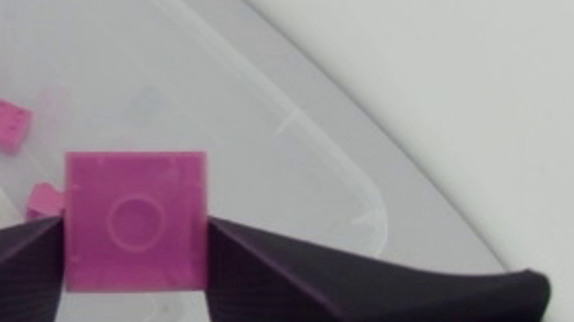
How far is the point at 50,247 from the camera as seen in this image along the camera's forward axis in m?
0.081

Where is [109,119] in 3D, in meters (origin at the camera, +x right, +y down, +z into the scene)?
(-0.109, -0.025, 0.272)

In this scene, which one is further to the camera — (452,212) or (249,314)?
(452,212)

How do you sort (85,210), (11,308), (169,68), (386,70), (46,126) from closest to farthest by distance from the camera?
(11,308)
(85,210)
(169,68)
(46,126)
(386,70)

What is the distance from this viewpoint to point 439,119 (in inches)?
20.28

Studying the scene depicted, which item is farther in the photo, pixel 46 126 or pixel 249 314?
pixel 46 126

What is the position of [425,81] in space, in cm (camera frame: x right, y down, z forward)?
(15.7, -8.2, 50.0)

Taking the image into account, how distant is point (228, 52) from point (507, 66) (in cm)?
34.7

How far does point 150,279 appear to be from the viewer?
95mm

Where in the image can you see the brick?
[132,220]

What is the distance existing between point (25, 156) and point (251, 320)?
0.305 m

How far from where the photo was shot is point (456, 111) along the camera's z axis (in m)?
0.500

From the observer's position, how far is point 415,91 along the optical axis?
513mm

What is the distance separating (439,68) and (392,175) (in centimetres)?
12.5

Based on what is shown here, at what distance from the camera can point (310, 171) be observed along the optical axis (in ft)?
0.724

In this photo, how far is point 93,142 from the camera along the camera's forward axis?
0.956ft

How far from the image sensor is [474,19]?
17.13 inches

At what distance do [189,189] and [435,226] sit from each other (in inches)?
17.93
